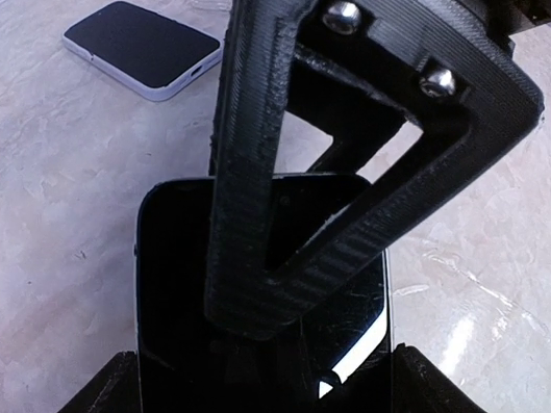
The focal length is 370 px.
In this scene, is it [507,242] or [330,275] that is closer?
[330,275]

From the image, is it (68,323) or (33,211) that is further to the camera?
(33,211)

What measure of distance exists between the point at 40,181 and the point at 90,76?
0.101m

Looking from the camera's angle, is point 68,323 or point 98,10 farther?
point 98,10

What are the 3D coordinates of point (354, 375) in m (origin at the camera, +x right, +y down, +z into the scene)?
(0.022, 0.046, 0.091)

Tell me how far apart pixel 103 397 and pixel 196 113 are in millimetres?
196

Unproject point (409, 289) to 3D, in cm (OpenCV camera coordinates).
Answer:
(7.0, 4.4, 18.1)

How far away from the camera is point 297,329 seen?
9.4cm

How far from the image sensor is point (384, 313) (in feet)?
0.316

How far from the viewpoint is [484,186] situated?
0.714ft

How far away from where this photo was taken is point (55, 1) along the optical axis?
1.061ft

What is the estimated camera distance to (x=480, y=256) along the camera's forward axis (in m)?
0.192

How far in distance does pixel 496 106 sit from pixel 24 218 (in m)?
0.235

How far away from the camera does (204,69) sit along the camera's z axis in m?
0.252

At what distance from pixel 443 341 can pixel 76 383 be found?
0.183 meters

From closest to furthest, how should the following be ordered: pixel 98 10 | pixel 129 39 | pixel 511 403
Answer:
pixel 511 403
pixel 129 39
pixel 98 10

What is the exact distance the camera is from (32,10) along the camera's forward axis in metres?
0.316

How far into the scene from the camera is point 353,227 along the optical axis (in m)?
0.069

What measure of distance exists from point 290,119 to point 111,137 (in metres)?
0.118

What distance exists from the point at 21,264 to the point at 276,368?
0.167 m

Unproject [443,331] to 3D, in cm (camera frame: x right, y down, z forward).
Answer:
(8.7, 6.5, 17.0)

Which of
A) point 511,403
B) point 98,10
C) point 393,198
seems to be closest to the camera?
point 393,198

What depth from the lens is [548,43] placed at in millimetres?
337
